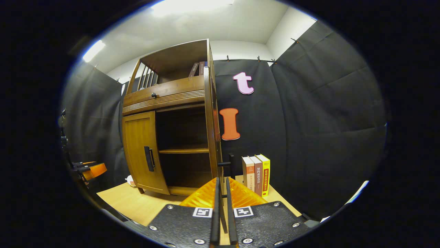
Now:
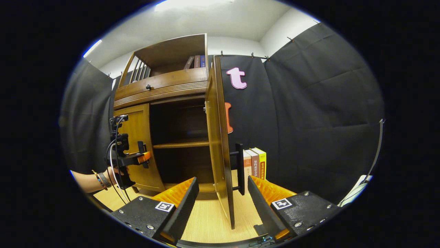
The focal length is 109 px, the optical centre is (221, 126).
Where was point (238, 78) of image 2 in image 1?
[245, 83]
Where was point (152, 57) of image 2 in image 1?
[158, 64]
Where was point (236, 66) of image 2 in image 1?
[242, 71]
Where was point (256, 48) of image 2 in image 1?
[263, 51]
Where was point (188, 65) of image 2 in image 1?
[193, 72]
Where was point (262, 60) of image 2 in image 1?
[269, 64]
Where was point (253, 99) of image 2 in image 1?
[261, 104]
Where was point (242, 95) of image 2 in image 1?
[249, 100]
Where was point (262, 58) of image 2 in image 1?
[269, 62]
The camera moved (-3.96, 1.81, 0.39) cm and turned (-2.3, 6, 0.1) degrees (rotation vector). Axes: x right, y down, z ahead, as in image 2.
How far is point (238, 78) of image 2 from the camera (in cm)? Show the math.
Match in image 1: (245, 83)
Lens distortion: too large to triangulate
Depth ~ 104.9 cm
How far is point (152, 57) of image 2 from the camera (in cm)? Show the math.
Match in image 1: (158, 64)
Lens distortion: too large to triangulate
Depth ~ 65.0 cm
